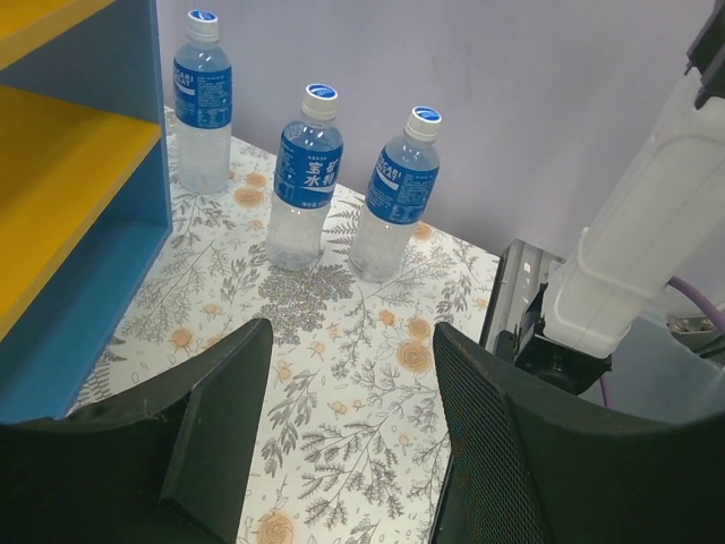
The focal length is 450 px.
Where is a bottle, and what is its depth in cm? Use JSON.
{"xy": [406, 169], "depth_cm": 43.0}
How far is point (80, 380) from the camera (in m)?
0.373
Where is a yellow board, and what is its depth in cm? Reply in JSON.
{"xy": [69, 155], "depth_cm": 35.8}
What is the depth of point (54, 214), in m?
0.313
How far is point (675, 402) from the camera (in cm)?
53.1
